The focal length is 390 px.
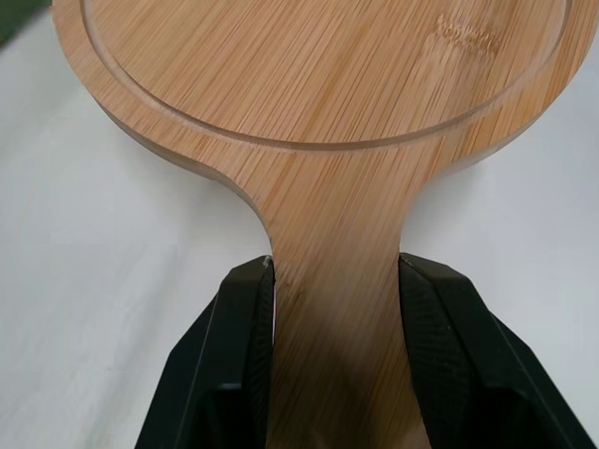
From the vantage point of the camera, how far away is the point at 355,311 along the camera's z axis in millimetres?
90

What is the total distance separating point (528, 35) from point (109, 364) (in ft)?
0.600

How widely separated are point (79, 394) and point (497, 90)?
17.2 centimetres

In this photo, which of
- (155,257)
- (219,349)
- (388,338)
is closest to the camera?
(219,349)

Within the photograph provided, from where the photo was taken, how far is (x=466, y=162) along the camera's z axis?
0.112 metres

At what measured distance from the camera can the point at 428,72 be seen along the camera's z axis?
0.118 m

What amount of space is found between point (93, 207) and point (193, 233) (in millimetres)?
44

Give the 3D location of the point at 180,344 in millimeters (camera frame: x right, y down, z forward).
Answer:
(-20, 21, 66)

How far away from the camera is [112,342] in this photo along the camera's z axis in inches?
5.68

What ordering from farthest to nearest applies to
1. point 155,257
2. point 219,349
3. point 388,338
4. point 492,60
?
point 155,257, point 492,60, point 388,338, point 219,349

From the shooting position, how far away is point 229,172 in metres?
0.108

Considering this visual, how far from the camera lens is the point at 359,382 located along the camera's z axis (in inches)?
3.33

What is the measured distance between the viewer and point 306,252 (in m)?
0.097

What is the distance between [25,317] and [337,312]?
12.4cm

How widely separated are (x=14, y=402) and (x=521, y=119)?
0.189m

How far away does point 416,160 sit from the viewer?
0.107m

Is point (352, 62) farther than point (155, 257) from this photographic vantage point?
No

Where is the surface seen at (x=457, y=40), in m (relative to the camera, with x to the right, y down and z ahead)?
(0.050, -0.059, 0.122)

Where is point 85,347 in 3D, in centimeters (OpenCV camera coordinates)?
(-7.9, 4.6, 14.2)

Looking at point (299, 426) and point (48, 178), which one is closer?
point (299, 426)

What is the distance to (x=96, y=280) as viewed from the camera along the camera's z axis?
0.153 meters

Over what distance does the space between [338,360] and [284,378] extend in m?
0.013
